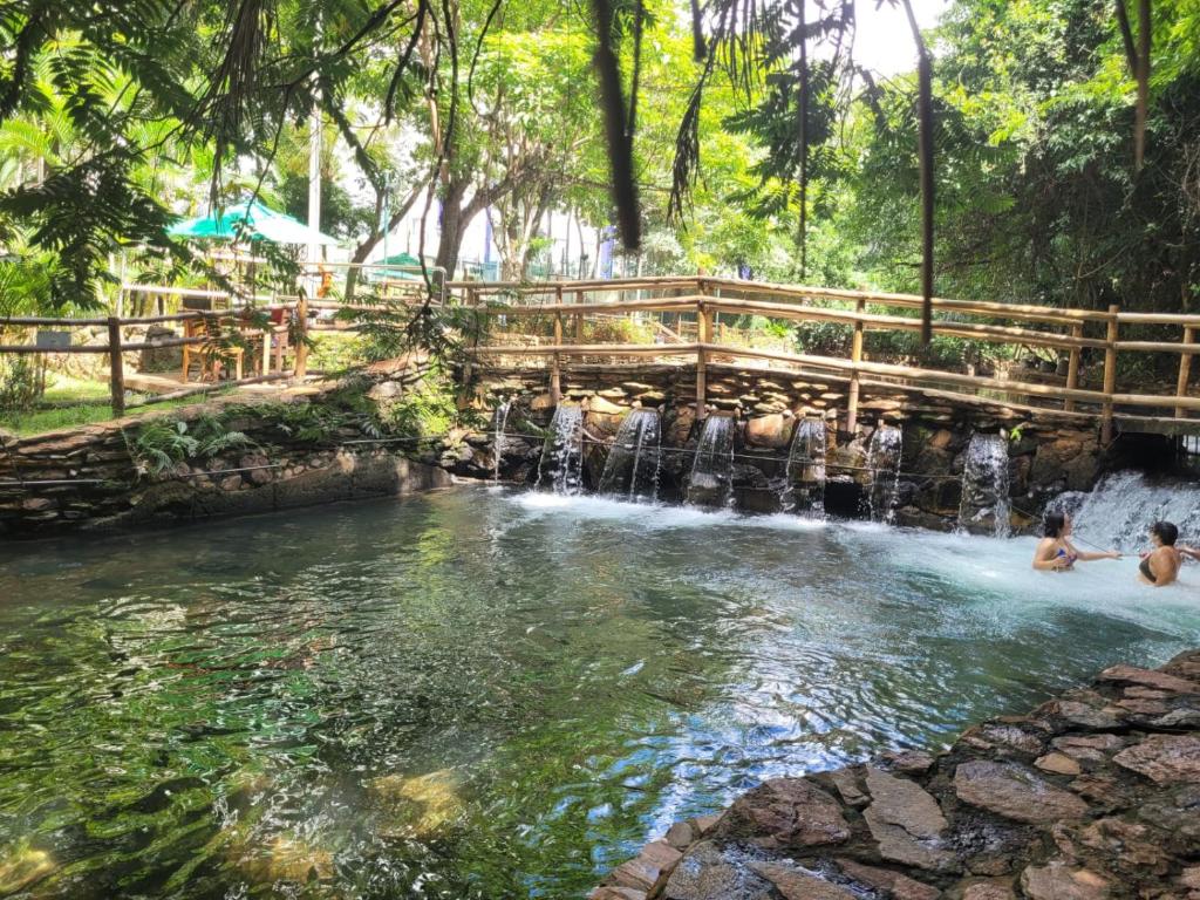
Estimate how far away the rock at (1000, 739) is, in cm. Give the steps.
Edge pixels: (962, 734), (1044, 747)
Physical size ≈ 30.3 cm
Size in the image = sqrt((1044 - 962)^2 + (747 - 734)^2) = 83 px
Focal length ≈ 860 px
Distance = focal length * physical size / size in the image = 860 * 30.3 / 83 = 314.0 cm
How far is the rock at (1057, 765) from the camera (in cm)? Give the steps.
Edge pixels: (1035, 760), (1080, 769)
Physical size ≈ 15.5 cm
Size in the image = sqrt((1080 - 1035)^2 + (769 - 760)^2) = 46 px
Distance = focal length * physical size / size in the image = 860 * 15.5 / 46 = 289.8 cm
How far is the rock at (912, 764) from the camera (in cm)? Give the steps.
Edge pixels: (881, 758), (935, 762)
Physical size ≈ 18.9 cm
Size in the image = sqrt((935 - 881)^2 + (762 - 758)^2) = 54 px
Distance = focal length * physical size / size in the image = 860 * 18.9 / 54 = 301.0 cm
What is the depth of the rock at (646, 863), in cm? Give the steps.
Edge pixels: (625, 887), (668, 844)
Physical size ≈ 18.6 cm
Size in the image = sqrt((668 - 625)^2 + (887 - 844)^2) = 61 px
Distance = focal length * physical size / size in the image = 860 * 18.6 / 61 = 262.2 cm
